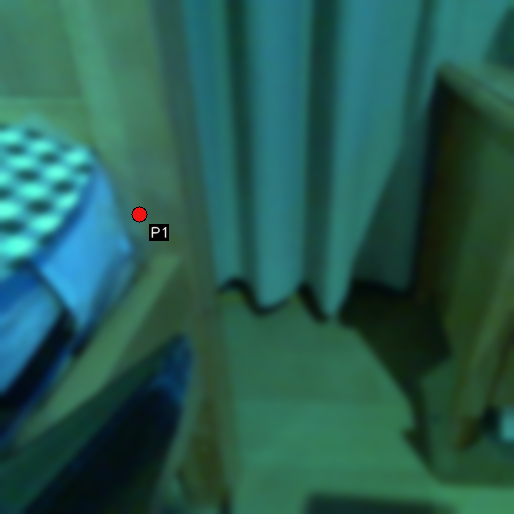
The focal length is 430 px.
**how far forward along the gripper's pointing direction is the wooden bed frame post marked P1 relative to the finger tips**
23.3 cm

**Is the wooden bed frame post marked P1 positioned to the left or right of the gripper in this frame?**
Left

